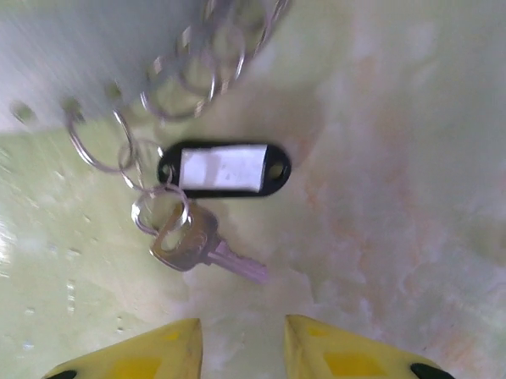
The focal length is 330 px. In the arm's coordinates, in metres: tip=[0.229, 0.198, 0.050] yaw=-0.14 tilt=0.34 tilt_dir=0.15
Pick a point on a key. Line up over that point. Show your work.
Key: pixel (193, 241)
Where the gripper would land: (208, 264)
Gap right in the image ≈ -0.006 m
Gap up in the image ≈ 0.011 m
Image right, in the arm's axes = (cos(yaw), sin(yaw)) = (cos(-0.14), sin(-0.14)) = (0.990, -0.140)
Image up, in the arm's axes = (-sin(yaw), cos(yaw)) = (0.140, 0.990)
Move = gap right · image right + gap up · image up = -0.006 · (0.990, -0.140) + 0.011 · (0.140, 0.990) = (-0.004, 0.012) m
New position = tip + move = (0.229, 0.198) + (-0.004, 0.012) = (0.225, 0.210) m
Distance to move = √((-0.004)² + 0.012²) = 0.013 m
Lined up before moving (within 0.02 m)? 0.013 < 0.02, so yes
